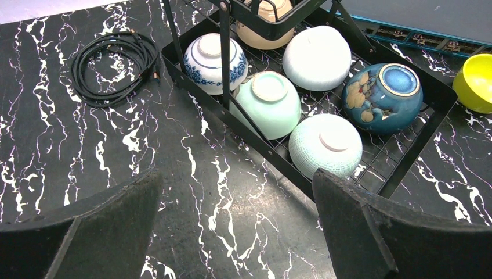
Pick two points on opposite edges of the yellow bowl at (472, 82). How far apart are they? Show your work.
Real span ≈ 9.8 cm
Edge pixels: (472, 56), (472, 110)
Apparent span = 110 − 56 = 54 px
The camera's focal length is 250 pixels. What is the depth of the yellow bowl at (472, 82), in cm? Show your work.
Depth = focal length × real span ÷ apparent span = 250 × 9.8 ÷ 54 = 45.4 cm
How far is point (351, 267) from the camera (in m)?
0.098
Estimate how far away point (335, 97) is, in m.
0.467
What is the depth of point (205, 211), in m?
0.380
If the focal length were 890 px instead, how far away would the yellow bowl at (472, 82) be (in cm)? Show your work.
Depth = focal length × real span ÷ apparent span = 890 × 9.8 ÷ 54 = 161.5 cm
